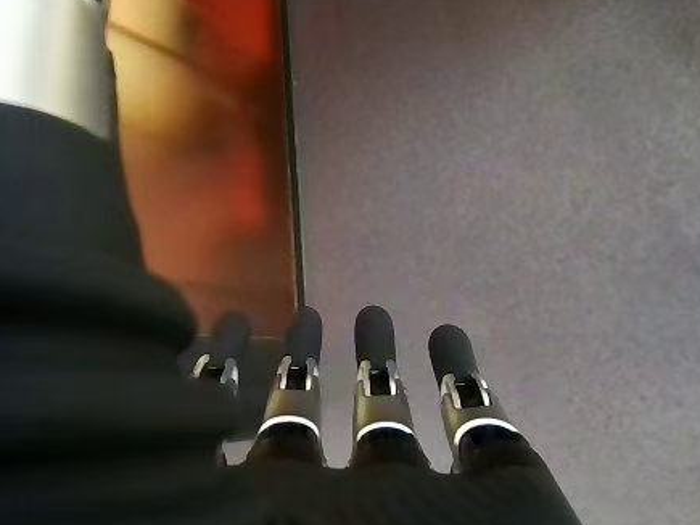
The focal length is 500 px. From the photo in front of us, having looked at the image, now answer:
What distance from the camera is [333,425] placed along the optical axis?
88.8 centimetres

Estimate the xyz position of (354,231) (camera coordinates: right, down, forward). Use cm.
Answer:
(0.4, -5.8, 91.4)

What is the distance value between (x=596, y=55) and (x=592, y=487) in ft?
1.80

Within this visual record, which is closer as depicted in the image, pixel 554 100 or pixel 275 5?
pixel 554 100

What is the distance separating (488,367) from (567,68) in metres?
0.44

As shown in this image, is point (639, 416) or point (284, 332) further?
point (284, 332)

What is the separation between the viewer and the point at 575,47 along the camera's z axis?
2.342 ft

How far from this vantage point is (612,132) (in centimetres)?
67.2

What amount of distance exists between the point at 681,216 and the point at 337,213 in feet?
1.73

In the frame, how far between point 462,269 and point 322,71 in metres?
0.54

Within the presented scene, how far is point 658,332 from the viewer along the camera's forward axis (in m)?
0.62

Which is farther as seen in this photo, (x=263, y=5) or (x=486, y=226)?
(x=263, y=5)

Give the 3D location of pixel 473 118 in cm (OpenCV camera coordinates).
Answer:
(19.2, -23.0, 79.5)

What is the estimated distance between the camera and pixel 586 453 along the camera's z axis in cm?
64.9

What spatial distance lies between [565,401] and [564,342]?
72 millimetres

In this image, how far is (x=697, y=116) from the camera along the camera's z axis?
2.027ft

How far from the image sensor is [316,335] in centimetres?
15.7

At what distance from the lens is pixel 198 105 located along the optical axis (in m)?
0.91

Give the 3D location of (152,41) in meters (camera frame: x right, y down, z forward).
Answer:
(-0.360, -0.399, 0.860)

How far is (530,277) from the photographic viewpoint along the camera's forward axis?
712 mm

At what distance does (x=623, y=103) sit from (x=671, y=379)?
0.34 metres
